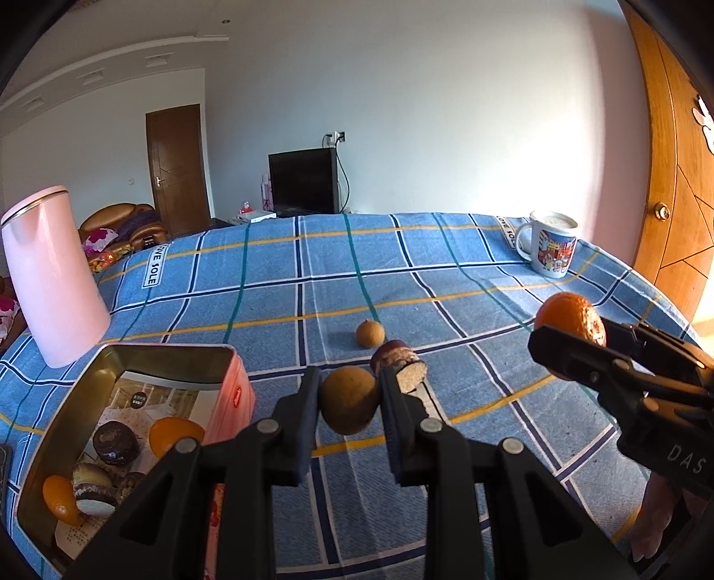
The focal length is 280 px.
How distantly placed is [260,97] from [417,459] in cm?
284.7

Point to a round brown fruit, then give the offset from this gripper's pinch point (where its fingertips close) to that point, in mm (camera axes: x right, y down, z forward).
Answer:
(347,406), offset (0, 4, -31)

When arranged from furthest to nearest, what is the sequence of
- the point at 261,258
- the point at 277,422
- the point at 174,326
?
1. the point at 261,258
2. the point at 174,326
3. the point at 277,422

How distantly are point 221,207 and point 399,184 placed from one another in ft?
10.411

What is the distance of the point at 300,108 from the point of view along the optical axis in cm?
162.8

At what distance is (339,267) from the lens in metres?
0.366

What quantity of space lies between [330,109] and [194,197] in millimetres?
3112

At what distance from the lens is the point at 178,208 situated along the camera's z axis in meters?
3.387

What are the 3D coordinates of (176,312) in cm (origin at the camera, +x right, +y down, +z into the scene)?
(-22.0, 0.9, 29.7)

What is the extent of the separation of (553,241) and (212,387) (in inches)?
19.08

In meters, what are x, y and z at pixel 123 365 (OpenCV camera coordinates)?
(-0.213, 0.057, 0.187)

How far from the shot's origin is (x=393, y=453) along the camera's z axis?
0.076m

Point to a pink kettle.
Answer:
(49, 276)

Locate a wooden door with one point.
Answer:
(670, 178)

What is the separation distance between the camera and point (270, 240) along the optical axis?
1.243 feet

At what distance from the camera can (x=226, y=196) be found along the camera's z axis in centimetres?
322.7

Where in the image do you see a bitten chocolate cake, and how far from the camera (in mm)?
[399, 359], 185 mm

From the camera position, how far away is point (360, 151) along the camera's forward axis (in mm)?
1445

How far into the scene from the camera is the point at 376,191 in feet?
4.899

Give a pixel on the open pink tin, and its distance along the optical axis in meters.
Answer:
(133, 356), 0.181 meters

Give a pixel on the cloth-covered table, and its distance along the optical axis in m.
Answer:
(446,276), 0.361 m

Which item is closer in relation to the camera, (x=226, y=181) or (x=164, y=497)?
(x=164, y=497)

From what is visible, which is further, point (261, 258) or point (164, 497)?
point (261, 258)
